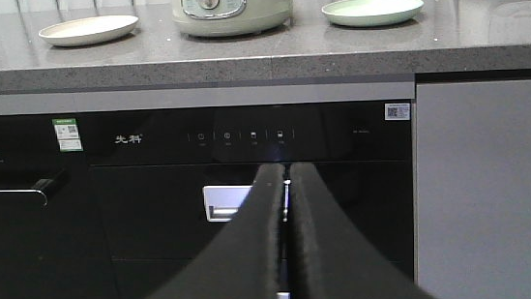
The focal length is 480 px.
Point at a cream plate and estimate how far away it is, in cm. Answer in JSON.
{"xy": [104, 32], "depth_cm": 94.7}
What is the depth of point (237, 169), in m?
0.863
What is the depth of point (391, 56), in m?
0.742
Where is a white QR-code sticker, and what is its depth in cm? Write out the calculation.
Pixel: (397, 111)
Endpoints: (385, 111), (409, 111)
Span in pixels = 409 - 385 = 24 px
Real span ≈ 3.9 cm
Distance = focal length × real span / span in pixels = 480 × 3.9 / 24 = 78.0 cm
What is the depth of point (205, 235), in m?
0.920
